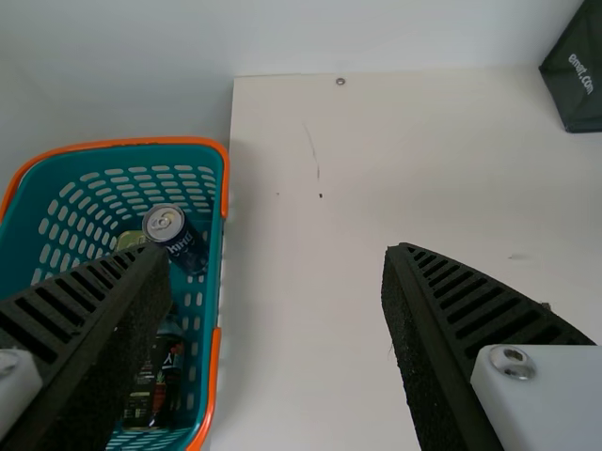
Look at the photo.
**Question:** depth of the can near [180, 234]
I need it in inches. Return JSON.
**Answer:** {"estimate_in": 18.4}

**Question:** Can you measure the coffee bottle near [155, 381] to the can near [180, 234] in inches? Return JSON.
**Answer:** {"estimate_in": 7.5}

**Question:** Need depth of the coffee bottle near [155, 381] from the camera. I need it in inches. Return JSON.
**Answer:** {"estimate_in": 18.4}

